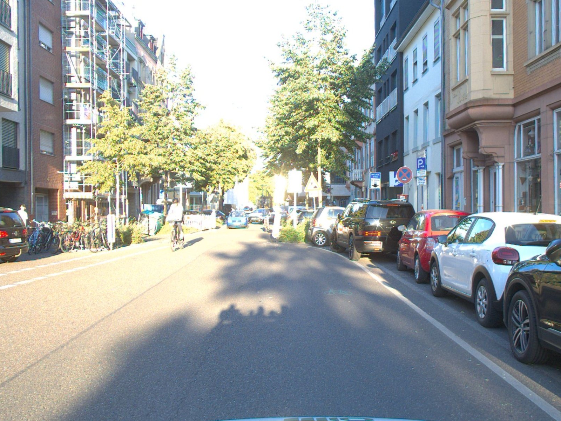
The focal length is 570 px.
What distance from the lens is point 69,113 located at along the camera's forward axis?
3325cm

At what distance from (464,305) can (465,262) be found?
3.31 feet

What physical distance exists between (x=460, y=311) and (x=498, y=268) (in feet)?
5.34

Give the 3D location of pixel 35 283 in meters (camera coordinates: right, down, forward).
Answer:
(-5.38, 1.53, 12.62)

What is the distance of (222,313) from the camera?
842 cm

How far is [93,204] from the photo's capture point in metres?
39.2

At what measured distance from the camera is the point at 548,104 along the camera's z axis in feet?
48.8

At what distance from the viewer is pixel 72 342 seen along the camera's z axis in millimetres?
6612

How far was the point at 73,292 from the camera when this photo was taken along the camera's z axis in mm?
10913

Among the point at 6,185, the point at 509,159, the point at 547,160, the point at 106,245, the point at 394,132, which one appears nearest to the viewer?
the point at 547,160

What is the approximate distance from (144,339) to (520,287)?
4322mm

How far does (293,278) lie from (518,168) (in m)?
8.91

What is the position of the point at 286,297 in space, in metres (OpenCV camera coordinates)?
(0.10, 1.45, 9.92)

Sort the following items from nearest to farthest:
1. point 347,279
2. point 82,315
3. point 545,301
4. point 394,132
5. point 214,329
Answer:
point 545,301 → point 214,329 → point 82,315 → point 347,279 → point 394,132

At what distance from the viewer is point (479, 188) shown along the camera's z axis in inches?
754

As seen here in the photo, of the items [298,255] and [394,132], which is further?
[394,132]

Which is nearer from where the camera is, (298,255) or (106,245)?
(298,255)

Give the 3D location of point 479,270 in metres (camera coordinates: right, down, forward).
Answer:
(2.74, 0.79, 7.72)

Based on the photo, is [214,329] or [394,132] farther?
[394,132]

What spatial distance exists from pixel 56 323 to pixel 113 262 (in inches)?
383

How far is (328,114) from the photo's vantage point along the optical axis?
27.4 meters

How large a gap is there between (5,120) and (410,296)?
2353cm

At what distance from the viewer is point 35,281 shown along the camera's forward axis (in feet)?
42.9
